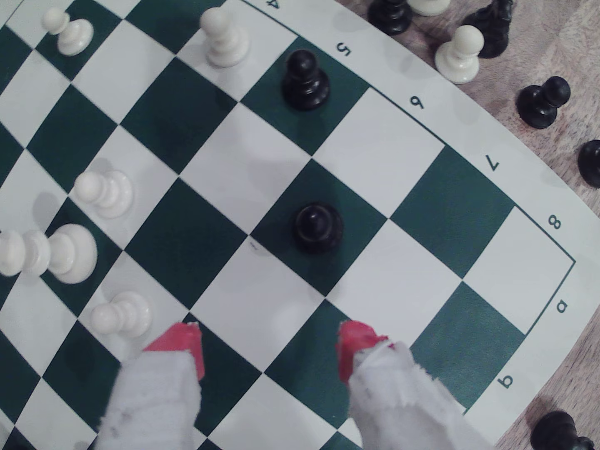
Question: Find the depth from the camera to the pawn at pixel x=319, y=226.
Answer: About 16.6 cm

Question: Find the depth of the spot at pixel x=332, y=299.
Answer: About 19.1 cm

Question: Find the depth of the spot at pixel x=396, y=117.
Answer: About 19.5 cm

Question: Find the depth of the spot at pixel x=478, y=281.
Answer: About 18.7 cm

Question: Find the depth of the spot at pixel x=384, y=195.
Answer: About 19.2 cm

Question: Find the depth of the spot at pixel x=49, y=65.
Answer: About 20.9 cm

